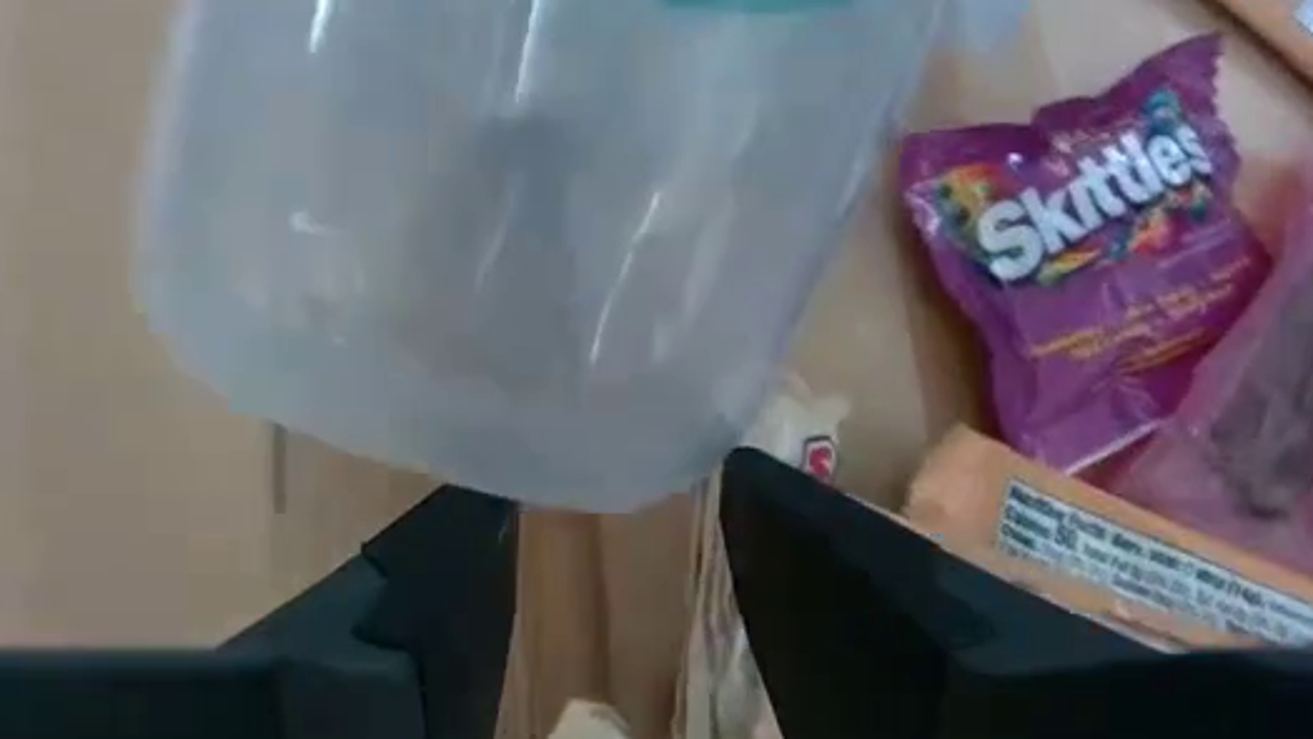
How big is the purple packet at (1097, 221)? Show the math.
True size ≈ 6.6 cm
Edge pixels: (1057, 104), (1165, 417)
Apparent size = √((1165 − 1057)² + (417 − 104)²) = 331 px
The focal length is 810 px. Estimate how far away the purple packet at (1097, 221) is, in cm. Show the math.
Distance from the camera = focal length × true size / apparent size = 810 × 6.6 / 331 = 16.2 cm
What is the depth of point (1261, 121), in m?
0.179
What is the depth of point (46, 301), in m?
0.151
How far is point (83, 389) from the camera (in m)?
0.150
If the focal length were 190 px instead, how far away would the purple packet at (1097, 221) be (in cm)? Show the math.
Distance from the camera = focal length × true size / apparent size = 190 × 6.6 / 331 = 3.8 cm
